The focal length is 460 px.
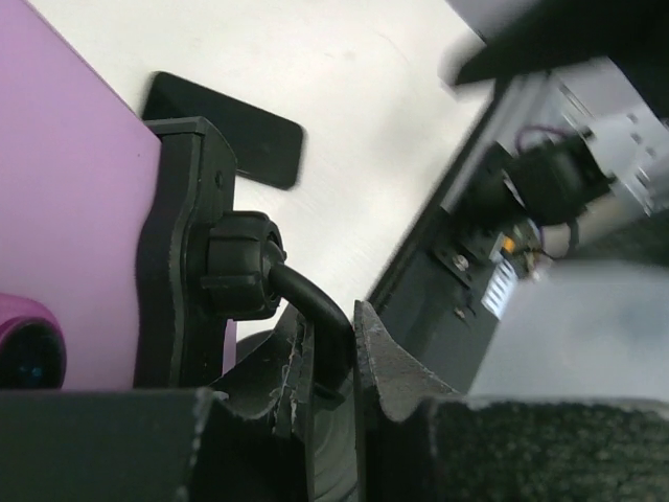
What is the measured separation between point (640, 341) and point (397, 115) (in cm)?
46.0

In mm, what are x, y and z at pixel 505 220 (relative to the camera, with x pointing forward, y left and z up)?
(491, -186, 34)

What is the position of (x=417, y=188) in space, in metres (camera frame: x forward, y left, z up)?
(0.505, -0.093, 0.069)

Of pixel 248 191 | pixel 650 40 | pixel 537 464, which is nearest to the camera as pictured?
pixel 537 464

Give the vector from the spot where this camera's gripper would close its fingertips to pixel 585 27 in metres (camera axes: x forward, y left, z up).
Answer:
(0.015, -0.091, 0.102)

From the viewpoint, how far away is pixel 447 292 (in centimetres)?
48.5

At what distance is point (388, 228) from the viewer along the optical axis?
47.2 centimetres

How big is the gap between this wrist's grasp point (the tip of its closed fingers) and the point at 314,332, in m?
0.033

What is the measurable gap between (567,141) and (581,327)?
276 mm

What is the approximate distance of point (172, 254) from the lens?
106 millimetres

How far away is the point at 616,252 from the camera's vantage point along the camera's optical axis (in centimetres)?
13.2

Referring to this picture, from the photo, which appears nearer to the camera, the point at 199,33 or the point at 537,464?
the point at 537,464

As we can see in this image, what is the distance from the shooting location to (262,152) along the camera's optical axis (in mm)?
422

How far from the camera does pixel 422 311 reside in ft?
1.526

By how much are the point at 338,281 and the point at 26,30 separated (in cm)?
36.4

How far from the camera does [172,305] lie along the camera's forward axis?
0.341 ft

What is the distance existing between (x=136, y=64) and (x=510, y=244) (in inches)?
17.40

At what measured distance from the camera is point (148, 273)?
0.104 metres

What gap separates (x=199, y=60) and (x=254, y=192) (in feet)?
0.447

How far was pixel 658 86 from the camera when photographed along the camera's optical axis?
172 millimetres

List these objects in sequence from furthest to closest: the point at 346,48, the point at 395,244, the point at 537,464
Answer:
the point at 346,48, the point at 395,244, the point at 537,464

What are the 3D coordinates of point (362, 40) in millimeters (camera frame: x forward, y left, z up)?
(527, -32, 244)

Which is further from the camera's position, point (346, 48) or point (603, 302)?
point (603, 302)

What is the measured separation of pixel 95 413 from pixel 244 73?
0.454 meters

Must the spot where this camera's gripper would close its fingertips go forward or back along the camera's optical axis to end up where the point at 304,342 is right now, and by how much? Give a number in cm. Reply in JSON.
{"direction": "back", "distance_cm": 4.3}

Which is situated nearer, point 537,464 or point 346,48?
point 537,464

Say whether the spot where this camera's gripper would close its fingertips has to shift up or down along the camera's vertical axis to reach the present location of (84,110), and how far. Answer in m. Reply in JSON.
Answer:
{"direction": "up", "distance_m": 0.047}
